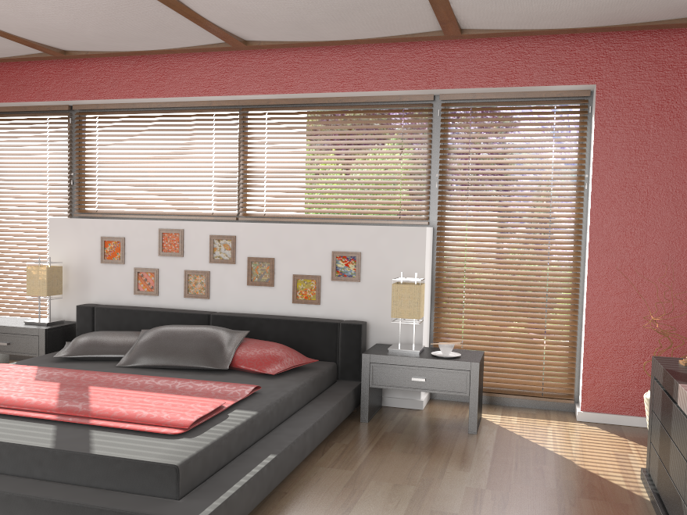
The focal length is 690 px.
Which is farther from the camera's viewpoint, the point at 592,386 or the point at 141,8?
the point at 592,386

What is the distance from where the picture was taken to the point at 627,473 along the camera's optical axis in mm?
3451

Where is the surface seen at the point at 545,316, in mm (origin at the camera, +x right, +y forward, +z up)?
(1334, 4604, -388)

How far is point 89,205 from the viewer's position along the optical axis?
5.51m

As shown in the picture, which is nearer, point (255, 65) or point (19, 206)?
point (255, 65)

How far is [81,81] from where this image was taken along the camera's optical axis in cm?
527

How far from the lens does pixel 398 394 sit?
460 cm

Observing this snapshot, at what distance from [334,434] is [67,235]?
269 cm

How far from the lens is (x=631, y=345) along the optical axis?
14.1ft

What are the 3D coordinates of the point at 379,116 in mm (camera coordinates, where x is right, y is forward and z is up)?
(250, 4860, 987)

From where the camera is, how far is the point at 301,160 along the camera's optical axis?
198 inches

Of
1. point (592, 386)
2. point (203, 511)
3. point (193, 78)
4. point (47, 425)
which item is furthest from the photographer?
point (193, 78)

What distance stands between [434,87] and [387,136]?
1.60ft

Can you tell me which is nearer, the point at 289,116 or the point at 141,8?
the point at 141,8

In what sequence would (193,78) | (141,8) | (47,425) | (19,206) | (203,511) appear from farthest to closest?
(19,206), (193,78), (141,8), (47,425), (203,511)

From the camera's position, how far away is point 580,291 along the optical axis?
457 centimetres

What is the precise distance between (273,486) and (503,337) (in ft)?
7.60

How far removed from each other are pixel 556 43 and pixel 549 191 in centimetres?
93

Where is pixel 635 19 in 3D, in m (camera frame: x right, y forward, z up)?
(1.61, 3.87, 1.31)

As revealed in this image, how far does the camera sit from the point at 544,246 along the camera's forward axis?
4.60 meters

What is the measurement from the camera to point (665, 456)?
2.91 meters

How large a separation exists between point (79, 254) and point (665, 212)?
4.07 m

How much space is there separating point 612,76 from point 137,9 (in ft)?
9.26
